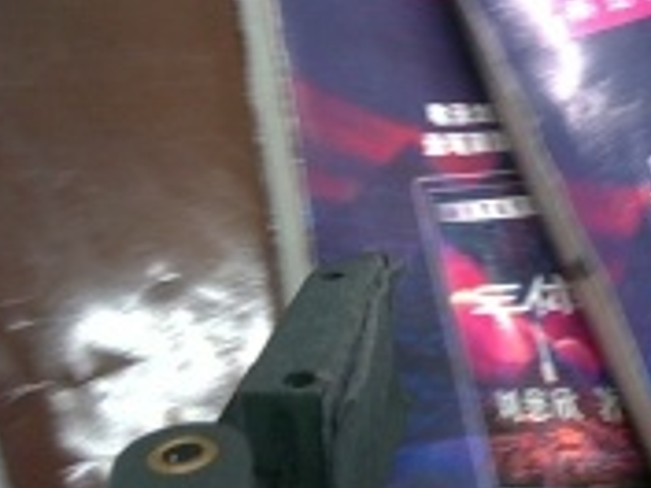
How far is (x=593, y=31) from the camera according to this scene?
0.496 feet

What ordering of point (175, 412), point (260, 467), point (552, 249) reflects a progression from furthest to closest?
1. point (552, 249)
2. point (175, 412)
3. point (260, 467)

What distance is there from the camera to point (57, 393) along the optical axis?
11.2 centimetres

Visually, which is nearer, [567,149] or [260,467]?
[260,467]

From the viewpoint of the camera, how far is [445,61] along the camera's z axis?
15.7cm

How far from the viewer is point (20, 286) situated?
0.385 feet

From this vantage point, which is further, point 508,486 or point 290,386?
point 508,486

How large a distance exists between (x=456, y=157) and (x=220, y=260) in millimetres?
47

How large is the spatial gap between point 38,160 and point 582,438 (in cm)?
9.5

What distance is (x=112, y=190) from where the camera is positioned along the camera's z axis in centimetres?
12.9

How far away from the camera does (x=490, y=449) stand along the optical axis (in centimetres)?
12.2

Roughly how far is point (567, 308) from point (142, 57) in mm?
85

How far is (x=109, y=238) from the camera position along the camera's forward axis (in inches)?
4.94

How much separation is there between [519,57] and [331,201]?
2.03 inches

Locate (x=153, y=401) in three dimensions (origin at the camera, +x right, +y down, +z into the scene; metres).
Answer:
(-0.023, 0.022, 0.116)

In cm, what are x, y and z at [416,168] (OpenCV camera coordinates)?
(1.6, -1.3, 14.2)

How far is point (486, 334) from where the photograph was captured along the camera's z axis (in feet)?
0.43

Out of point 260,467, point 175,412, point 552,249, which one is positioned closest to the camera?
point 260,467

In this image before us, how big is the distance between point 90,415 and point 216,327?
0.02 m

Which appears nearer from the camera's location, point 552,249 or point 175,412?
point 175,412

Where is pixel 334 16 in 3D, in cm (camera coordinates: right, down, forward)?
(0.2, -4.2, 15.1)

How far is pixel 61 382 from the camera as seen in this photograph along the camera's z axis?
0.11 m
